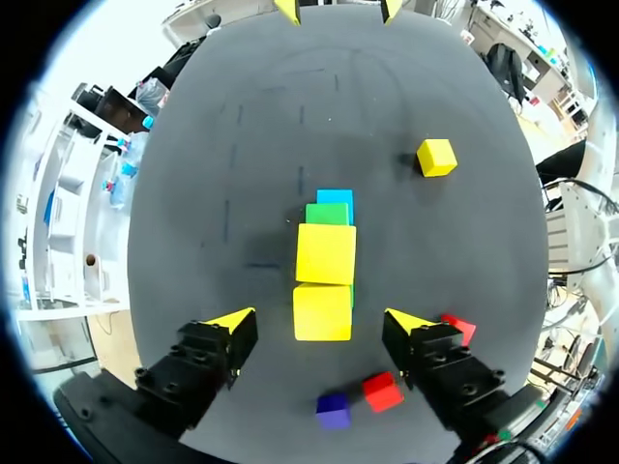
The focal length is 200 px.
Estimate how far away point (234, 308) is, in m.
0.198
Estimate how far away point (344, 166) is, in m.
0.203
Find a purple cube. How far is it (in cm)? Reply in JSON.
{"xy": [332, 410], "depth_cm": 14.8}
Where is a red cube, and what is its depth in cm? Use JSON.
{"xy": [381, 391], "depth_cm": 14.6}
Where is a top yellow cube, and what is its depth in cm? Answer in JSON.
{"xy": [435, 154], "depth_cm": 16.4}
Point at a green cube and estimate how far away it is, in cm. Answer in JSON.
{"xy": [319, 213], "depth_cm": 13.9}
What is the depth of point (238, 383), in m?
0.188
